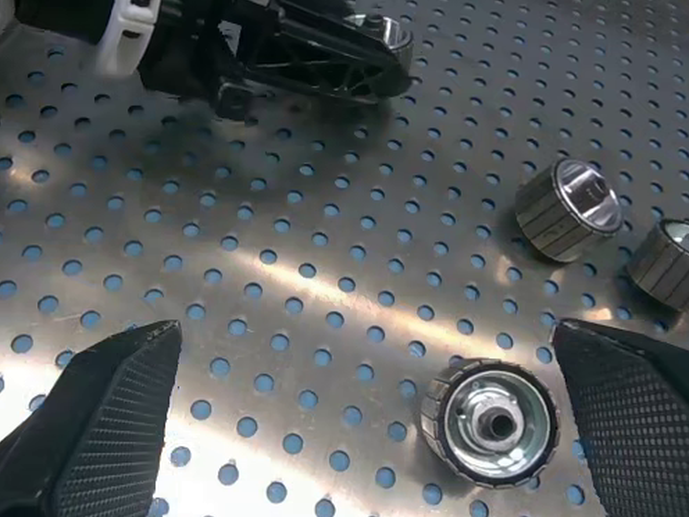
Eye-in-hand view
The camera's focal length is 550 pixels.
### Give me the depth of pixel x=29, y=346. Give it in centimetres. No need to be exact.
17 cm

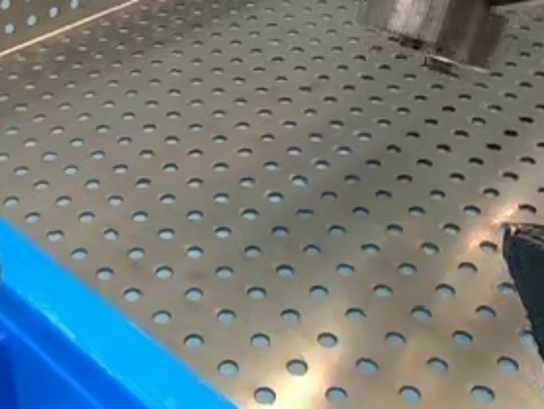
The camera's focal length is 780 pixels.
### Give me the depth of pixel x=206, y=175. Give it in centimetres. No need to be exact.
31 cm

